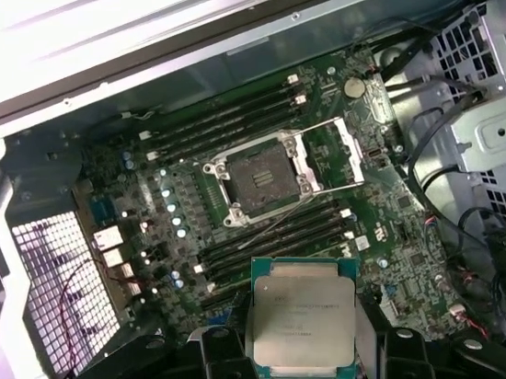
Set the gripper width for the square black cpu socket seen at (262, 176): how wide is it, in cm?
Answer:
6.2 cm
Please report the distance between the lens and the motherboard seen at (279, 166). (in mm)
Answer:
I'd estimate 355 mm.
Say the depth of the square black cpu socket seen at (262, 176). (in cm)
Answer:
The camera is 35.5 cm from the square black cpu socket seen at (262, 176).
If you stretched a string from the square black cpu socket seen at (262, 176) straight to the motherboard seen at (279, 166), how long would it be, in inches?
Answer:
They're about 0.7 in apart.
